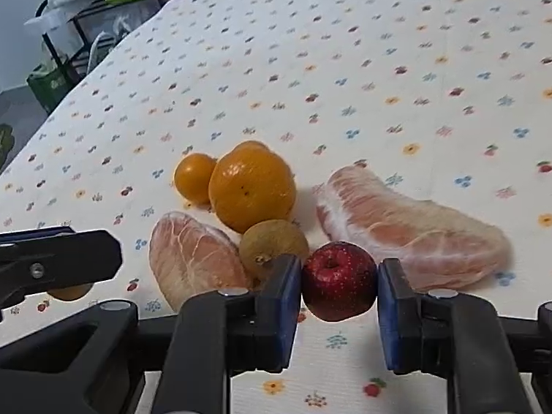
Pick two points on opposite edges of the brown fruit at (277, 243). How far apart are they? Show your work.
Real size: about 2.7 cm
Endpoints: (241, 261), (301, 232)
Size in the image = sqrt((301 - 241)^2 + (261 - 232)^2) = 67 px
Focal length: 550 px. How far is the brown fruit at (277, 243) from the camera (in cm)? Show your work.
Depth = focal length * real size / size in the image = 550 * 2.7 / 67 = 22.2 cm
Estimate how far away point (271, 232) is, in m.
0.216
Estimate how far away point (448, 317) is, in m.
0.095
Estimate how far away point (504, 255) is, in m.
0.196
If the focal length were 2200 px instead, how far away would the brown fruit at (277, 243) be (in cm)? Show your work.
Depth = focal length * real size / size in the image = 2200 * 2.7 / 67 = 88.7 cm
